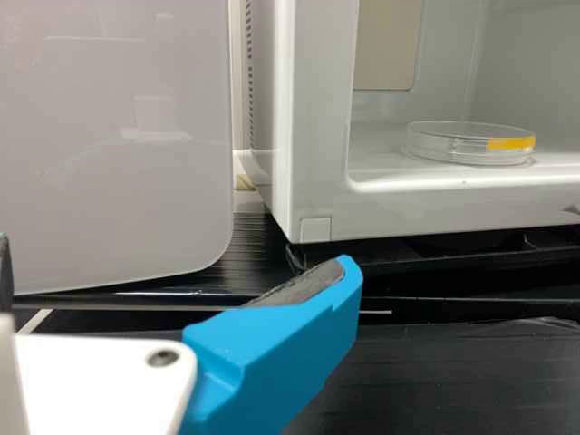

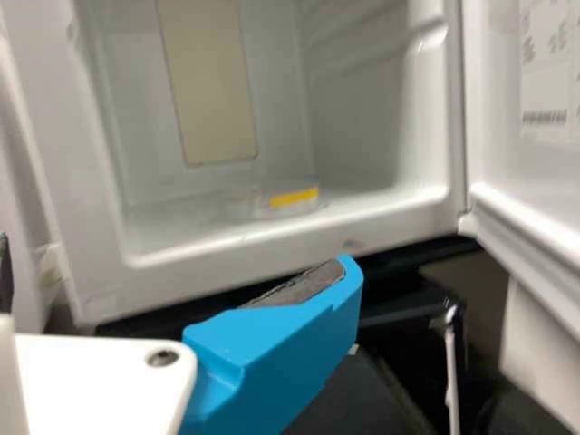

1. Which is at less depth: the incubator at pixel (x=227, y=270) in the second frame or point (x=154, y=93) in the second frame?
The incubator at pixel (x=227, y=270) in the second frame.
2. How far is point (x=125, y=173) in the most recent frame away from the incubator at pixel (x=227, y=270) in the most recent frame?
0.282 meters.
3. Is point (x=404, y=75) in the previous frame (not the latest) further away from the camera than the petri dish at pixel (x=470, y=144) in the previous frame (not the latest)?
Yes.
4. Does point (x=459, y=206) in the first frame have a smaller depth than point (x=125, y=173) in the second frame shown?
Yes.
